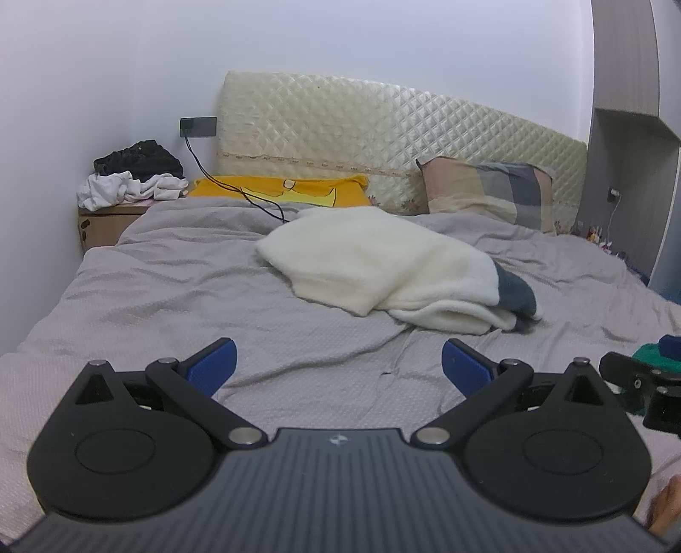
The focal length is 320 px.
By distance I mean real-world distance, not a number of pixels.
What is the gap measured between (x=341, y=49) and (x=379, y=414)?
1.331 metres

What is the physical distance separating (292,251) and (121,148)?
1.088m

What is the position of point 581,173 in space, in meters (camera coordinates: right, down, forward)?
(1.267, -0.496, 1.282)

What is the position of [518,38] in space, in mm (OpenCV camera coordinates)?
(885, -1149, 1102)

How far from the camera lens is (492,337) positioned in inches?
18.33

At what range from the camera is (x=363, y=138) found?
118.2cm

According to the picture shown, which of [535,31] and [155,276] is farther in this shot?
[535,31]

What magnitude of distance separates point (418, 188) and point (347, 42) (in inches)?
27.71

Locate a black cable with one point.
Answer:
[238,192]

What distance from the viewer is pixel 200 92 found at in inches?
43.98

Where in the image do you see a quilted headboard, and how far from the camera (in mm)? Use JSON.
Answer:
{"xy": [383, 141], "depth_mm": 1193}

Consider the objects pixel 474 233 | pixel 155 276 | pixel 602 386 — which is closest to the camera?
pixel 602 386

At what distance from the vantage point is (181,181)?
3.407 feet

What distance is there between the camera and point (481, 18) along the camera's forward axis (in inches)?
41.81

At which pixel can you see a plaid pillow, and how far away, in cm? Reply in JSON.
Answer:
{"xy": [490, 187], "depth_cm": 114.4}

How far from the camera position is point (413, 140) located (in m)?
1.199

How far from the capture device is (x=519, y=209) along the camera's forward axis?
1166mm

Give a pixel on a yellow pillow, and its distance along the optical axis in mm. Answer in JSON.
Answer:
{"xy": [298, 192], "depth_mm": 1047}

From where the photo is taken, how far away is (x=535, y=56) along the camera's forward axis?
3.743ft

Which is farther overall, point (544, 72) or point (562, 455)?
point (544, 72)

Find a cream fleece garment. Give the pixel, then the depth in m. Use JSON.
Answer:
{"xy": [375, 264], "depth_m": 0.549}

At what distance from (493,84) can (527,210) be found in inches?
24.56

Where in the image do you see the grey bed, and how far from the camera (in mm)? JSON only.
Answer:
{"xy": [170, 298], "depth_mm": 440}
